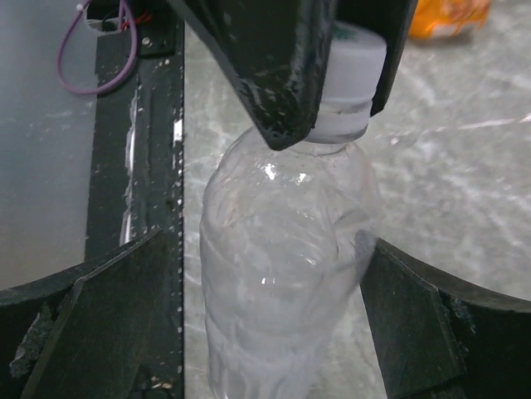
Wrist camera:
<question>How far past the fingertips, in the pointing direction, is the orange bottle @ (437, 18)?
[1] 32.9 cm [2] 16.6 cm</question>
<answer>1</answer>
<question>Please find the distance between the white cap @ (357, 58) and the gripper's fingertips.
[1] 14.3 cm [2] 9.5 cm</question>
<answer>2</answer>
<question>how much left or right till im lined up with the orange bottle @ (437, 18)
[1] 20.0 cm to the right [2] 20.0 cm to the left</question>
<answer>1</answer>
